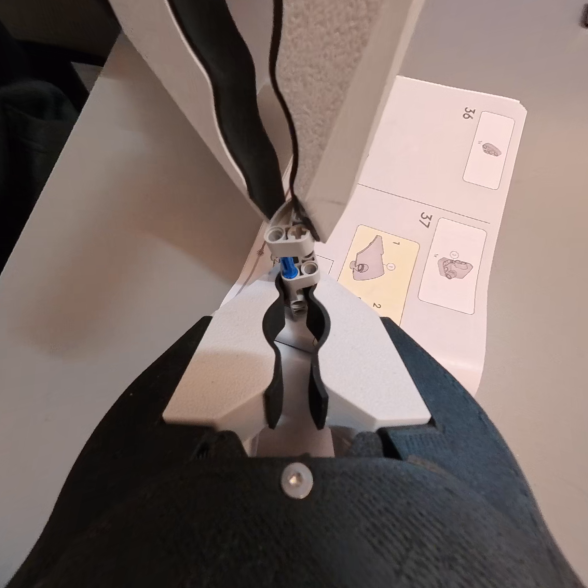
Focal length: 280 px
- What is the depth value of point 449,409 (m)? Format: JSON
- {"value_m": 0.066}
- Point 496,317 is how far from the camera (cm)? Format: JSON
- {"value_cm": 14.3}
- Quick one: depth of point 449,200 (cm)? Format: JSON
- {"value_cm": 16.0}
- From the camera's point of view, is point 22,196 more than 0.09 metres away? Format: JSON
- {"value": true}
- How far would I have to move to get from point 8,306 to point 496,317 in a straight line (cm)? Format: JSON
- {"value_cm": 27.3}
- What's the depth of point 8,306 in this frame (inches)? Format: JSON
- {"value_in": 6.4}
